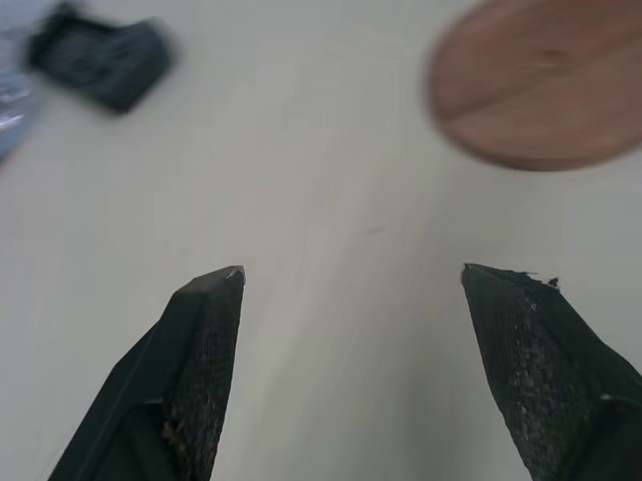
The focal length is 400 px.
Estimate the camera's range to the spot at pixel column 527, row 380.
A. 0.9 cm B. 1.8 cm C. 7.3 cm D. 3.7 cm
C
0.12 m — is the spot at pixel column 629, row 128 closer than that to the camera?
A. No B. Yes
A
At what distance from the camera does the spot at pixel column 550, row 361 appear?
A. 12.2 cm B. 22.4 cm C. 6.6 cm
C
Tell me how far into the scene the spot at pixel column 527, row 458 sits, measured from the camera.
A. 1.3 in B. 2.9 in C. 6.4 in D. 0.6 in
B
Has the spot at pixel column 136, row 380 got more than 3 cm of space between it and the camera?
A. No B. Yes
B
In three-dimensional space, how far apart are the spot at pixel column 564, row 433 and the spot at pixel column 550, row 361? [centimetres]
1.1 cm
